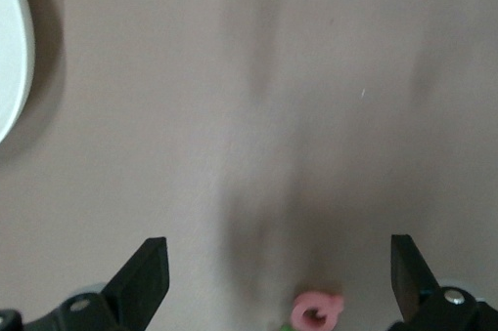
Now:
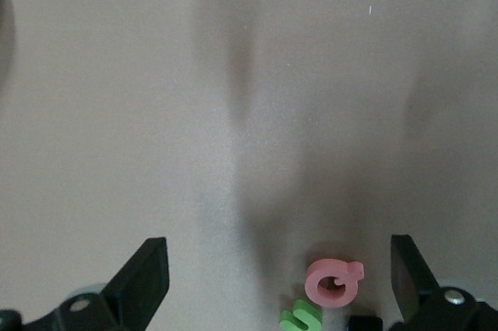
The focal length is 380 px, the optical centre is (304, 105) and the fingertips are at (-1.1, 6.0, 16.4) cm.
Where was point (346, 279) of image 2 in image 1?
[328, 310]
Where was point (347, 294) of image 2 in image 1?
[328, 324]
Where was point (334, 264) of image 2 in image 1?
[318, 296]
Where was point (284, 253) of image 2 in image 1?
[272, 279]
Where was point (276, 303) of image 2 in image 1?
[264, 329]
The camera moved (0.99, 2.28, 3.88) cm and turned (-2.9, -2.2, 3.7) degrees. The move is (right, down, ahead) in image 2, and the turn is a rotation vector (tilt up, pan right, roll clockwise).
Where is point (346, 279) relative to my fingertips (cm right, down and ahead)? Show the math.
Same point in image 1: (328, 310)
Lens distortion: small
Without the rotation = (328, 310) rotated by (2.9, 2.2, -3.7) degrees = (354, 284)
Parallax in x = 354 − 346 = 8 px, too small to triangulate
Depth ≈ 23.6 cm
Right of the camera = (x − centre x) × depth / focal length = (346 − 304) × 23.6 / 380 = 2.6 cm
Down from the camera = (y − centre y) × depth / focal length = (279 − 105) × 23.6 / 380 = 10.8 cm
Offset = (right, down, depth) − fingertips = (2.6, 10.8, 23.6) − (-1.1, 6.0, 16.4) = (3.7, 4.8, 7.2) cm
Between the fingers? no
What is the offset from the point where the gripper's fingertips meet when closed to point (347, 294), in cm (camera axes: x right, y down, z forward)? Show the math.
Same point in image 1: (328, 324)
Lens distortion: small
Without the rotation = (328, 324) rotated by (2.9, 2.2, -3.7) degrees = (355, 297)
Parallax in x = 355 − 347 = 8 px, too small to triangulate
Depth ≈ 24.2 cm
Right of the camera ≈ 2.8 cm
Down from the camera ≈ 12.2 cm
Offset = (right, down, depth) − fingertips = (2.8, 12.2, 24.2) − (-1.1, 6.0, 16.4) = (3.9, 6.2, 7.8) cm
Between the fingers? no
